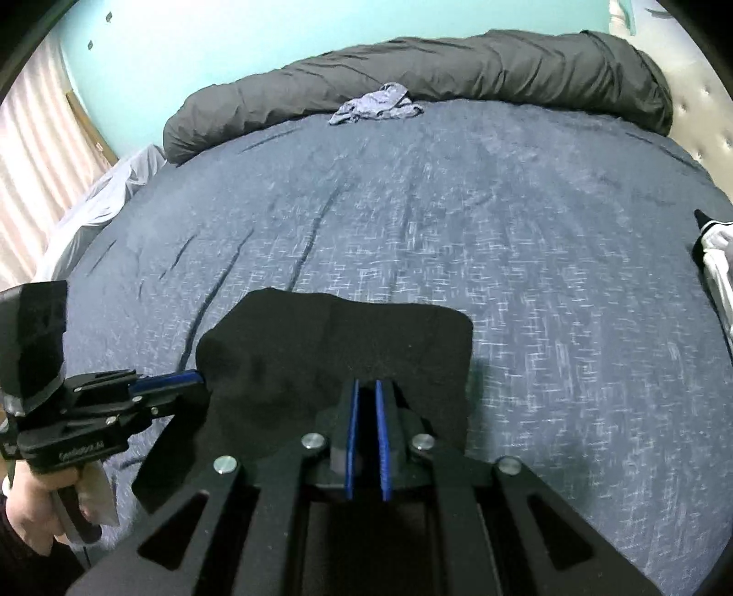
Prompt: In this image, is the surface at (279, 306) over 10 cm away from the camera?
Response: Yes.

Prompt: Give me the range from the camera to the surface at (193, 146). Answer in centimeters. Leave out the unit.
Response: 73.4

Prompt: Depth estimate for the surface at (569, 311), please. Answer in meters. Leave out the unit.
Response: 0.194

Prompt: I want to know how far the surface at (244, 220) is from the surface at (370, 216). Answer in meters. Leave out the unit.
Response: 0.203

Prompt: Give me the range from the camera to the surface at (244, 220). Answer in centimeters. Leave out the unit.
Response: 38.3

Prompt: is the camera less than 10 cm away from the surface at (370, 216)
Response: No.

